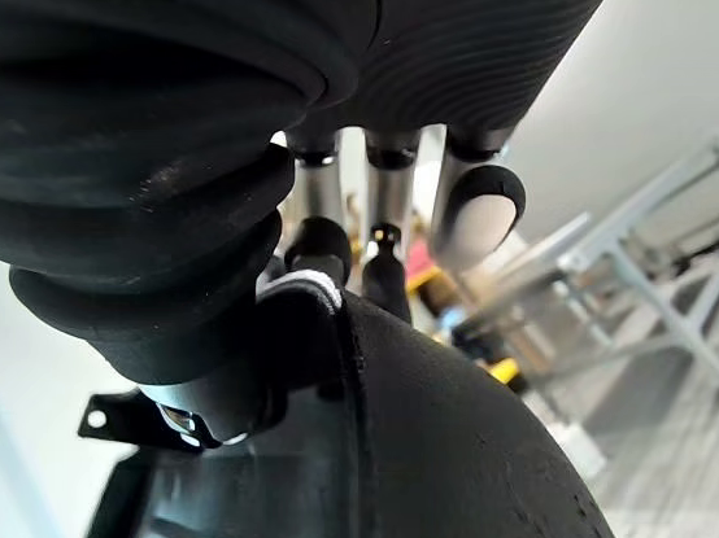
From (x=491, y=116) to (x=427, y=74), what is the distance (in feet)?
0.072

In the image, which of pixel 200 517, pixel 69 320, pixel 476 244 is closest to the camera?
pixel 69 320

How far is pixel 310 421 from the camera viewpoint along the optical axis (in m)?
0.073

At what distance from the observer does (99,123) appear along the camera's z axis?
0.045 m

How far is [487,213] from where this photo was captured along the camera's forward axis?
11.5cm

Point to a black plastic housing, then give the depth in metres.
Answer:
(441, 472), 0.061 metres

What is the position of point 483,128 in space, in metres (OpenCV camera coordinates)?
(0.029, -0.033, 0.097)

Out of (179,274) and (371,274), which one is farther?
(371,274)

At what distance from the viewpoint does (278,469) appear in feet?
0.240

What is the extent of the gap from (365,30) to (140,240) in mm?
46

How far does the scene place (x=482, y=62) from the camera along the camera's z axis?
74mm

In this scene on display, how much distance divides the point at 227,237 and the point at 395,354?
0.037m

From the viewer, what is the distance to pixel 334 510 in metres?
0.060

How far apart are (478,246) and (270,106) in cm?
8.6

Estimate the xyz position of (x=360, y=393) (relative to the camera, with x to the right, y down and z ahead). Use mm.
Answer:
(0, 21, 65)

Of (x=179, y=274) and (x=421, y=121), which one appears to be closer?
(x=179, y=274)

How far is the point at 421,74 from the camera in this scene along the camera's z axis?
77 mm

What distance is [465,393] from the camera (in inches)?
2.98
